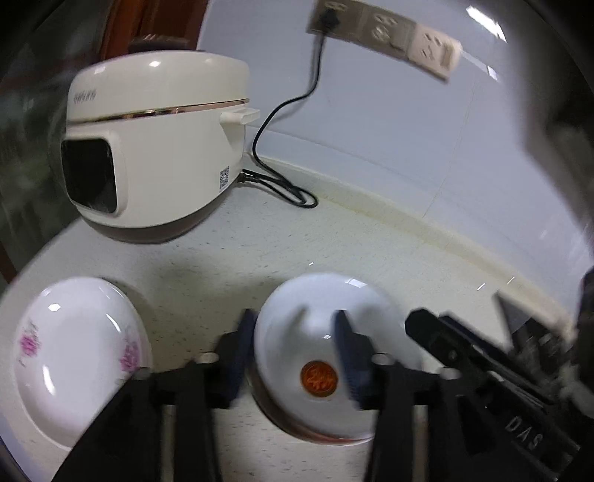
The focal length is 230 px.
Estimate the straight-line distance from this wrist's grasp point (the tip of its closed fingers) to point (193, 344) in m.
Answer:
0.103

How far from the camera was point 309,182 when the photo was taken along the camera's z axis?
417mm

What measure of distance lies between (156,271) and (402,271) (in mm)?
332

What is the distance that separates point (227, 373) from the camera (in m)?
0.069

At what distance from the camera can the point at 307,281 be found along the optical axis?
0.143 m

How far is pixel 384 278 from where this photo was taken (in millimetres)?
301

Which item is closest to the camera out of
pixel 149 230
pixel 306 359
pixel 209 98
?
pixel 306 359

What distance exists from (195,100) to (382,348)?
0.247 m

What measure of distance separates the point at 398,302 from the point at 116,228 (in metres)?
0.346

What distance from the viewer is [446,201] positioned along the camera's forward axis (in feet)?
1.199

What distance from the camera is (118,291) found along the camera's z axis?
0.463 feet

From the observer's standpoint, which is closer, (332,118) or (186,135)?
(186,135)

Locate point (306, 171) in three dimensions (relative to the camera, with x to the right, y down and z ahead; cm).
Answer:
(2.6, -15.9, 41.1)

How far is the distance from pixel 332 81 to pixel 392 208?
0.855 feet

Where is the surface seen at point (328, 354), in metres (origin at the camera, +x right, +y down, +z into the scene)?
(0.023, 0.062, 0.134)

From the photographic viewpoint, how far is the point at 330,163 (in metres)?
0.393

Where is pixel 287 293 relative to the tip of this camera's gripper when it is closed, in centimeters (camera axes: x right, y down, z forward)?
(-0.3, -1.2, 0.7)

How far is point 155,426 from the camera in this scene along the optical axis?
4.2 cm

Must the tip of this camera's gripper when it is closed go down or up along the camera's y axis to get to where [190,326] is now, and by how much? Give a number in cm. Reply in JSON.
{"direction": "down", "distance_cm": 2.9}

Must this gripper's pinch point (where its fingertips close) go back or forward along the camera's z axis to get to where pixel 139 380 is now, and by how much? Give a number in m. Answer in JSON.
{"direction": "back", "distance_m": 0.072}

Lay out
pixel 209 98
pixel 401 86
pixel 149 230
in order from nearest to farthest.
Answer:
pixel 209 98
pixel 149 230
pixel 401 86

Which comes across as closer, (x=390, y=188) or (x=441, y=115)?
(x=441, y=115)

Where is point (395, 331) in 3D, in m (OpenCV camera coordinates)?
(0.072, 0.053, 0.142)

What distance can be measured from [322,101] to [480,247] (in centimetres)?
45.5

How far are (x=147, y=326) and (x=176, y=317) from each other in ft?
0.100

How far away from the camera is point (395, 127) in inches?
12.53

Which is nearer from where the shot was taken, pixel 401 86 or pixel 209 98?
pixel 209 98
